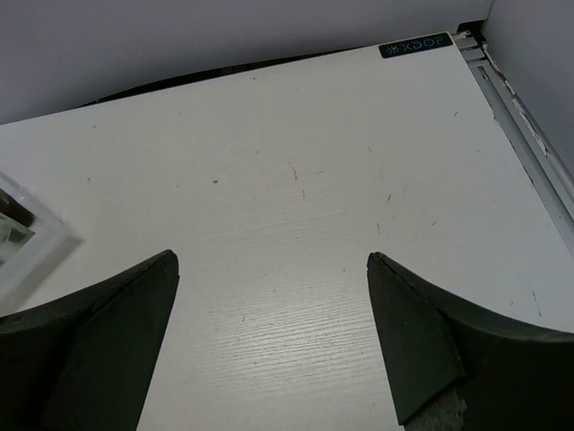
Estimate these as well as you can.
[request] Estimate the camera's range to the surface at 428,74. Reply in plain English.
[reply] The image puts the surface at 428,74 at a depth of 52.0 centimetres.
[request] Work out how far the surface at 267,415 is from the surface at 545,224. Reply in plain English.
[reply] The estimated distance from the surface at 545,224 to the surface at 267,415 is 36.0 centimetres.
[request] Which is nearest the camera out of the surface at 461,47 and the surface at 435,166? Reply in plain English.
[reply] Weighing the surface at 461,47 against the surface at 435,166 for camera distance, the nearer is the surface at 435,166.
[request] What's the depth of the surface at 52,129 in this frame? Reply in plain English.
[reply] Relative to the camera, the surface at 52,129 sits at a depth of 60.2 centimetres.
[request] How distant is the surface at 164,146 from the surface at 428,74? Reply in plain English.
[reply] The Euclidean distance from the surface at 428,74 to the surface at 164,146 measures 41.2 centimetres.
